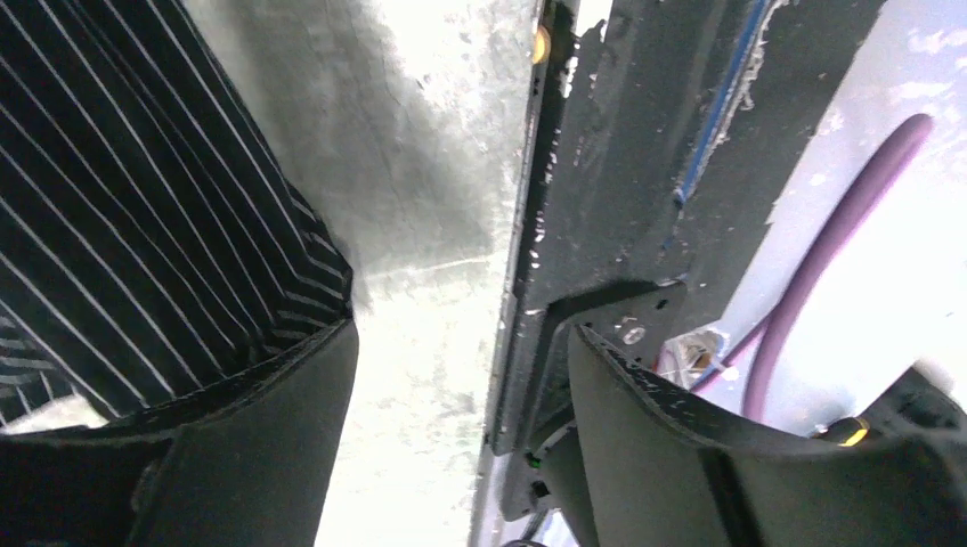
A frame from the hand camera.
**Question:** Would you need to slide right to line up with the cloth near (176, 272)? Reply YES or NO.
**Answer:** NO

